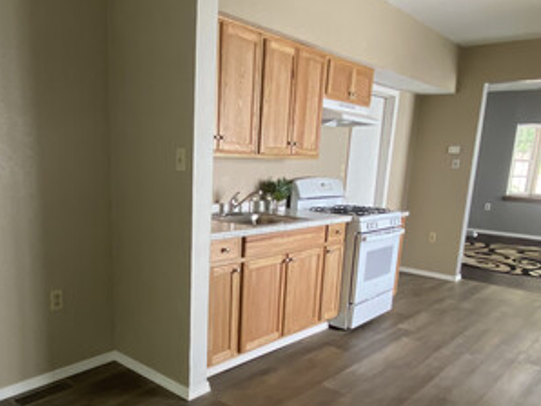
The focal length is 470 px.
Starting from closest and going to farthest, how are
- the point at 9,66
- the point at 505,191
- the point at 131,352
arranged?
the point at 9,66 < the point at 131,352 < the point at 505,191

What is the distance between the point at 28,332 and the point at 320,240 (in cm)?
208

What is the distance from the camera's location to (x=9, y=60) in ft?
7.69

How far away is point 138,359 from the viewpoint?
2780 mm

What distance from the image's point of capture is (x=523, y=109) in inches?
353

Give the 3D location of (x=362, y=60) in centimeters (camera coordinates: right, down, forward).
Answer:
(72, -113, 415)

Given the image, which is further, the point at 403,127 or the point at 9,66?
the point at 403,127

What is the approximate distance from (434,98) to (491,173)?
4214mm

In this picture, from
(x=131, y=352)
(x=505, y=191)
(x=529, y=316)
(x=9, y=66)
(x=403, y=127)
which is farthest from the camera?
(x=505, y=191)

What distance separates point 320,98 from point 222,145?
1.15 meters

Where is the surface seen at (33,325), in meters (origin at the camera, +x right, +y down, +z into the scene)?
(-1.36, 0.70, 2.49)

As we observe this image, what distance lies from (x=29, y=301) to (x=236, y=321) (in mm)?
1237

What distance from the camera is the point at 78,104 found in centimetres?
266

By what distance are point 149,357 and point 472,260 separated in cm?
555

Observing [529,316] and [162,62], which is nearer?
[162,62]

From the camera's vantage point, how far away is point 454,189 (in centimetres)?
576

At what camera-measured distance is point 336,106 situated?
4120mm

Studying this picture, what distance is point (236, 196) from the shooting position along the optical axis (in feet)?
12.0

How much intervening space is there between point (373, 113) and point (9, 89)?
3.29 meters

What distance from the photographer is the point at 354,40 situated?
13.0 ft

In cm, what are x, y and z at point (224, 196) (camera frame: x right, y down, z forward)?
(-37, -2, 355)

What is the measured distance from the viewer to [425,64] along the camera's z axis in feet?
16.4

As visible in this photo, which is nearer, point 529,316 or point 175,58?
point 175,58
